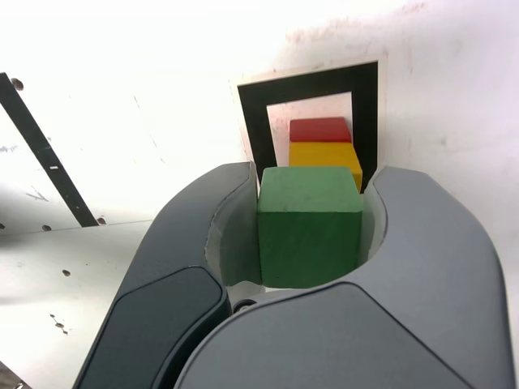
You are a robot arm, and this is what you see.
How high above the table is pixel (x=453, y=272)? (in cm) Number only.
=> 18.3
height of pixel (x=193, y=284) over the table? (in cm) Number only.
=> 18.3
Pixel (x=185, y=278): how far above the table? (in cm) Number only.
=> 18.2
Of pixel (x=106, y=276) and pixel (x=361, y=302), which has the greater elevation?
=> pixel (x=361, y=302)
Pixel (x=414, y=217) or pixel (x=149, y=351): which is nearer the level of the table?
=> pixel (x=414, y=217)
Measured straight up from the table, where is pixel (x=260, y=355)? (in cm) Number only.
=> 20.1
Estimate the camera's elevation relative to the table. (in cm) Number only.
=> 23.0
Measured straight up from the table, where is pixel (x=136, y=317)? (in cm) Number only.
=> 19.2
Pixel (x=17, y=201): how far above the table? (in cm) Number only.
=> 0.0
